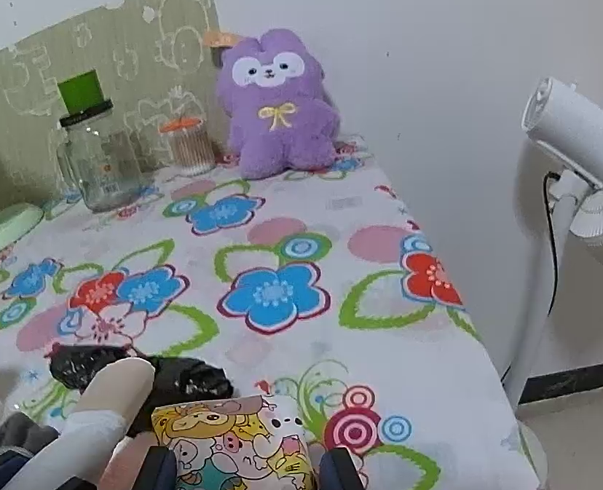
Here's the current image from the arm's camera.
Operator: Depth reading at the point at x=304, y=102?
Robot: Around 53.8 cm.
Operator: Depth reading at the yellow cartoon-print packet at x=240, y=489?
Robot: Around 10.7 cm.
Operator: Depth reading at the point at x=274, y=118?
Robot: Around 53.0 cm.
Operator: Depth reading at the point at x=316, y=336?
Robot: Around 27.7 cm.
